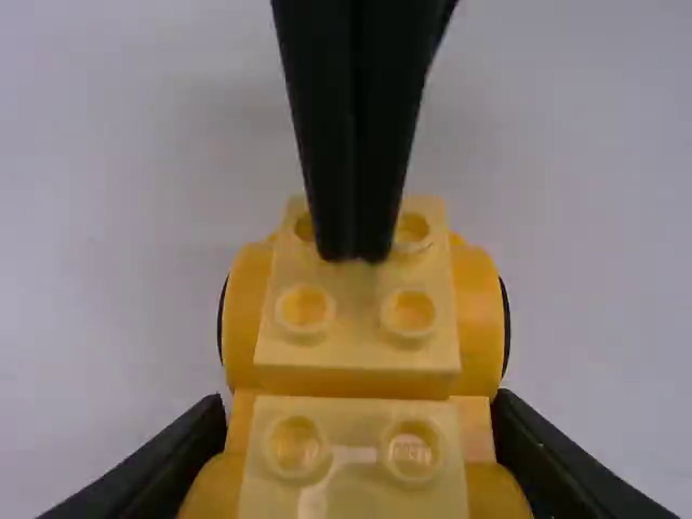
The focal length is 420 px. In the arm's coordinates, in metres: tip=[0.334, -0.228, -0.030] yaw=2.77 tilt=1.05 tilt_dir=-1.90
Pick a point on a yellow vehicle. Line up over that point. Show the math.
Yellow vehicle: pixel (357, 367)
Where the gripper would land: (357, 416)
Offset right in the picture ≈ 0.003 m
Offset up in the picture ≈ -0.002 m
Picture right, in the arm's axes = (cos(yaw), sin(yaw)) = (cos(2.77), sin(2.77)) = (-0.932, 0.363)
Picture up, in the arm's axes = (-sin(yaw), cos(yaw)) = (-0.363, -0.932)
Move = offset right × picture right + offset up × picture up = 0.003 × (-0.932, 0.363) + (-0.002) × (-0.363, -0.932) = (-0.002, 0.003) m
Goal = tip + move = (0.334, -0.228) + (-0.002, 0.003) = (0.332, -0.225) m
Length of the move = √((-0.002)² + 0.003²) = 0.004 m
Already lined up (within 0.02 m)? 0.004 < 0.02, so yes
